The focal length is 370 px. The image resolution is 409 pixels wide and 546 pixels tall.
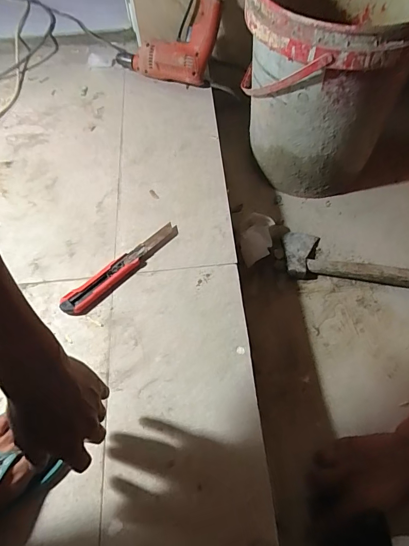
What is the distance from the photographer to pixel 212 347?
1.727 feet

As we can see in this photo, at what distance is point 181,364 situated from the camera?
20.39 inches

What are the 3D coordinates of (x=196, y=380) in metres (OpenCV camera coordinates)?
(-0.010, 0.144, 0.506)

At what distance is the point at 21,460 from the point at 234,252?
39.2 cm

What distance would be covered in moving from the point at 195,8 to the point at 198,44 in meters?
0.115

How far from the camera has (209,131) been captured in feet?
2.482

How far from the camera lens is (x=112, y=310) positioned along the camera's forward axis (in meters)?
0.564

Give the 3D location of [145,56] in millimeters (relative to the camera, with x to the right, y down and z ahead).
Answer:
(-138, -503, 845)

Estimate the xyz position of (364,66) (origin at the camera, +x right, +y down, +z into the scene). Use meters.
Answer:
(0.241, -0.310, 0.534)

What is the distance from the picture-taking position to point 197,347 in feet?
1.733

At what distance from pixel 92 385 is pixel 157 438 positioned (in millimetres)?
143

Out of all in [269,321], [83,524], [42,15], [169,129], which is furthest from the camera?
[42,15]

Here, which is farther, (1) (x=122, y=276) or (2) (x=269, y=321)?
(2) (x=269, y=321)

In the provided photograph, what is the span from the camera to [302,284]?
70.6cm

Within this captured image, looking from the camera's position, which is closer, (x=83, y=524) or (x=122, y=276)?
(x=83, y=524)

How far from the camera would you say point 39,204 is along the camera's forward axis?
679mm

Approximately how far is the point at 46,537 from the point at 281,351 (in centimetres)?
40.6

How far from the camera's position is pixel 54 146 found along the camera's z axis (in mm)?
754

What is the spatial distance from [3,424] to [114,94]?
706 millimetres

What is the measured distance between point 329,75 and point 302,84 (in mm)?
46

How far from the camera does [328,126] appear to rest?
2.130 ft

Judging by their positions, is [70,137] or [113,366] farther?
[70,137]

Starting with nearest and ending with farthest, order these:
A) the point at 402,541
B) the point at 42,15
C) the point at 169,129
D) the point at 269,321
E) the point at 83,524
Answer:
the point at 83,524 < the point at 402,541 < the point at 269,321 < the point at 169,129 < the point at 42,15
